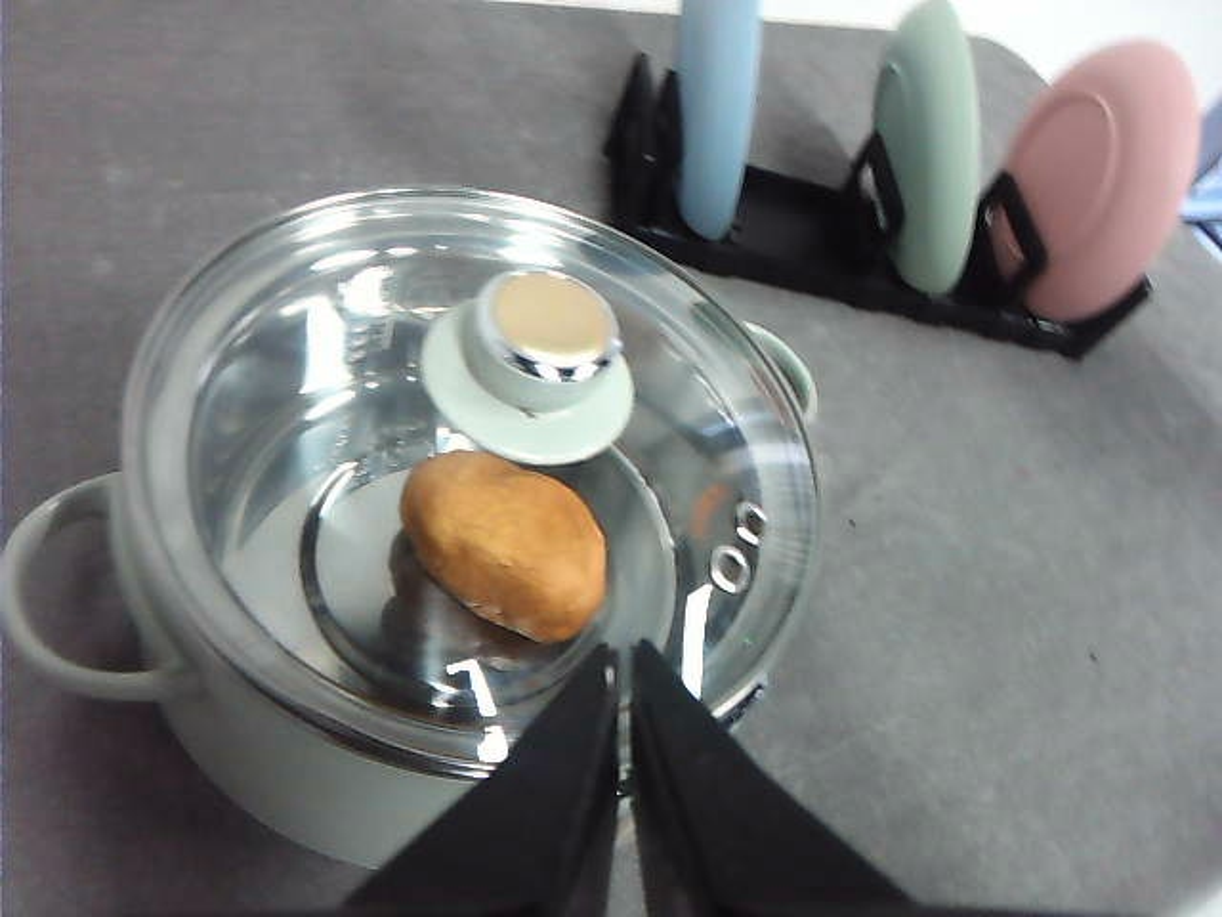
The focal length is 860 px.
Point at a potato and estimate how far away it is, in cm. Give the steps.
Pixel: (516, 545)
Opposite edges: (401, 498), (603, 585)
Span in the image = √((603 - 401)² + (585 - 498)²) = 220 px
Actual span ≈ 8.7 cm
Depth = focal length · actual span / span in the image = 860 · 8.7 / 220 = 34.0 cm
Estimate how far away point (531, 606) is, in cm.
33.6
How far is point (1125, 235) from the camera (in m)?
0.590
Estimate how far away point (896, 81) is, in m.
0.590
